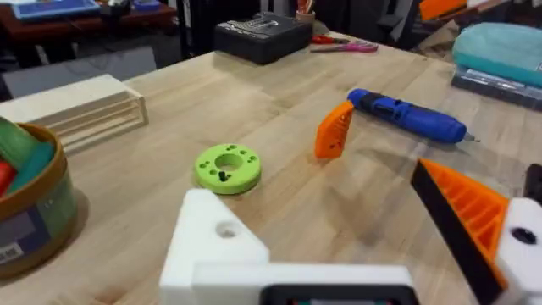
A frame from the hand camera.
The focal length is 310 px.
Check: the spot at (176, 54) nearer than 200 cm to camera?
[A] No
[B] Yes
[A] No
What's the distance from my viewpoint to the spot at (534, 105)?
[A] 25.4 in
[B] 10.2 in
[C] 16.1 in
[A] 25.4 in
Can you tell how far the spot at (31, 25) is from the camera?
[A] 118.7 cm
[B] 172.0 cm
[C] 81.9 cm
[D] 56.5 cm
[A] 118.7 cm
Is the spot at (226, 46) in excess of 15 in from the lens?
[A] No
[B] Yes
[B] Yes
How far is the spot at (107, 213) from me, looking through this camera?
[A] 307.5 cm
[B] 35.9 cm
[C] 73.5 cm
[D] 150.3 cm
[B] 35.9 cm
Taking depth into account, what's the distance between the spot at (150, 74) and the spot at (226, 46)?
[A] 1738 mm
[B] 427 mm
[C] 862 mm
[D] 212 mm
[D] 212 mm
